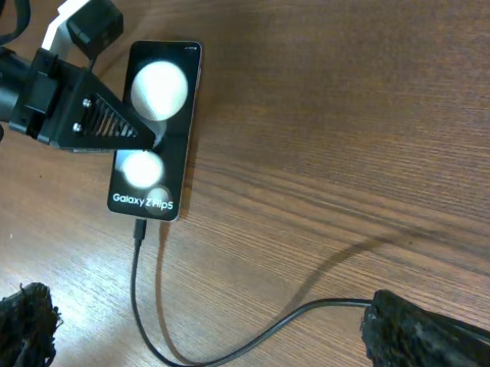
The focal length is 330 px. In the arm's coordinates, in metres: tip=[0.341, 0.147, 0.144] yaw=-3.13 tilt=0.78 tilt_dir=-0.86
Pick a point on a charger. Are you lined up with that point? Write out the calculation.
Charger: pixel (135, 275)
Spot straight below the gripper: (338, 262)
Error right in the picture ≈ -0.192 m
Error up in the picture ≈ -0.024 m
Picture right, in the arm's axes = (cos(yaw), sin(yaw)) = (cos(-3.13), sin(-3.13)) = (-1.000, -0.012)
Picture up, in the arm's axes = (-sin(yaw), cos(yaw)) = (0.012, -1.000)
Move = error right × picture right + error up × picture up = -0.192 × (-1.000, -0.012) + (-0.024) × (0.012, -1.000) = (0.192, 0.026) m
New position = tip + move = (0.341, 0.147) + (0.192, 0.026) = (0.533, 0.173) m
Length of the move = √(0.192² + 0.026²) = 0.194 m
Lined up (within 0.02 m)? 0.194 ≥ 0.02, so no
